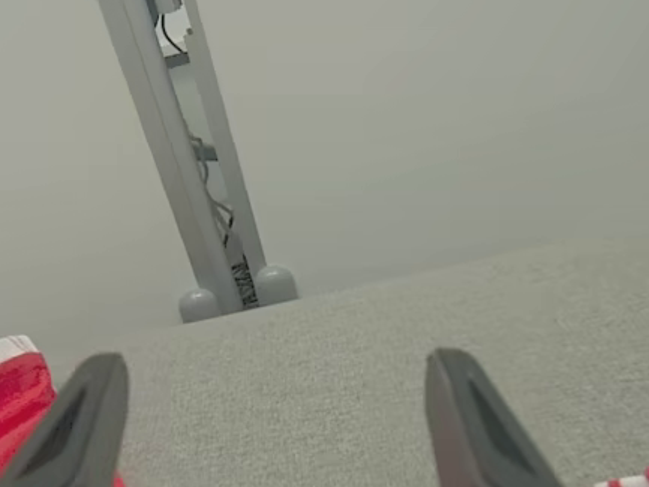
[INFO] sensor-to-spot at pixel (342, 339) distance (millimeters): 358
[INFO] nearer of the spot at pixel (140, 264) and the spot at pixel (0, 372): spot at pixel (0, 372)
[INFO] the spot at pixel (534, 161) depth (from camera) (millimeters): 676
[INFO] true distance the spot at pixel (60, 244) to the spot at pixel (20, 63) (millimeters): 161
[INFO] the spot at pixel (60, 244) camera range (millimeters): 664
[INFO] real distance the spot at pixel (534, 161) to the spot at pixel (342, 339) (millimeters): 382
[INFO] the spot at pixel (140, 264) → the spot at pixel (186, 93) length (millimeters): 162
